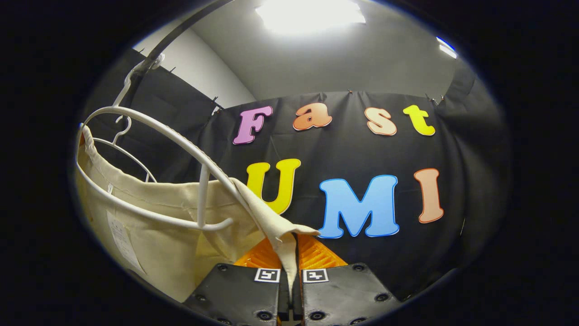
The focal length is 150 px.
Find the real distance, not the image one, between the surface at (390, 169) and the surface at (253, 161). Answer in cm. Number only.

64.9

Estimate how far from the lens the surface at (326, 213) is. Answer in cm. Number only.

51.8

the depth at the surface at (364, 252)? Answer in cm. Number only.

40.7

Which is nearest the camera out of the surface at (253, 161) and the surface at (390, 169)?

surface at (390, 169)

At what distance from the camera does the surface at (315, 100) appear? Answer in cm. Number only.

82.4

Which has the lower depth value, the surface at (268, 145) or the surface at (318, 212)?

surface at (318, 212)

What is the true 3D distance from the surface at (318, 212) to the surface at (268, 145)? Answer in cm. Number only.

46.0

